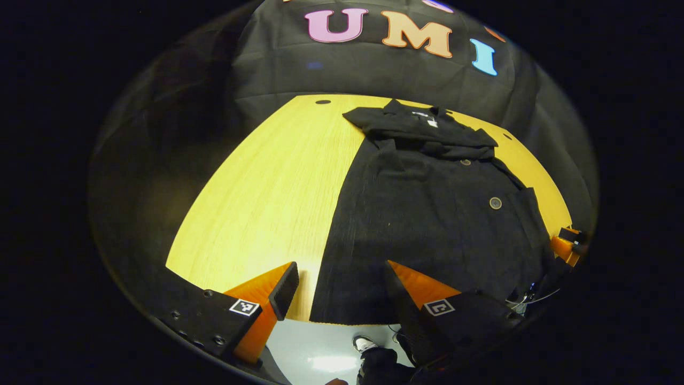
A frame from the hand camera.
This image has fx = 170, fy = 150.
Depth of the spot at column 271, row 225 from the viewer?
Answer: 0.180 metres
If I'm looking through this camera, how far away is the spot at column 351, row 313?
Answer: 0.111 metres
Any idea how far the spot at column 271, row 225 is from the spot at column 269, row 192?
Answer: 0.059 metres
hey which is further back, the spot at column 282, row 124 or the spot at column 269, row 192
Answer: the spot at column 282, row 124
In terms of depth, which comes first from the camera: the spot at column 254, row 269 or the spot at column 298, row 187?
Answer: the spot at column 254, row 269
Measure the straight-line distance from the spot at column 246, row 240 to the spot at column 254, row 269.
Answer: 0.041 metres
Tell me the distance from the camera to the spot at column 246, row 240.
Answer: 0.164 metres
